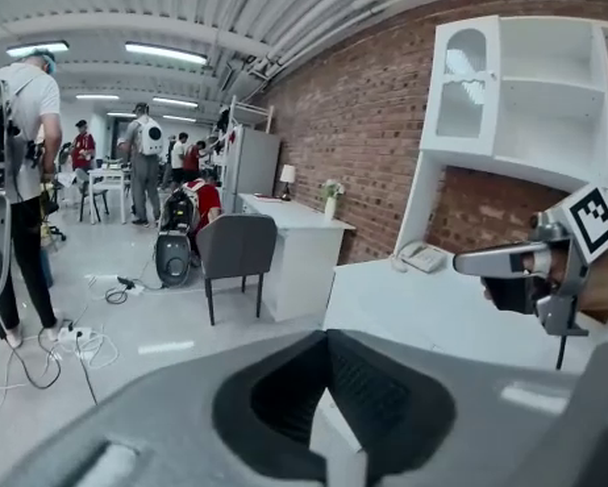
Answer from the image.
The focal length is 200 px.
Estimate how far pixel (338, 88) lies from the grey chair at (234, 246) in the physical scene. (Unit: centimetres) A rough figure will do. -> 166
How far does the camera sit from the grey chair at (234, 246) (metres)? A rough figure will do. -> 1.00
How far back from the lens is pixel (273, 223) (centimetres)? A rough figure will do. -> 105
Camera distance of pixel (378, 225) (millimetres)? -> 1279
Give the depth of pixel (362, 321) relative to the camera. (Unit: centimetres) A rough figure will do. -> 58
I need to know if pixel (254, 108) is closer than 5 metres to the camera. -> yes
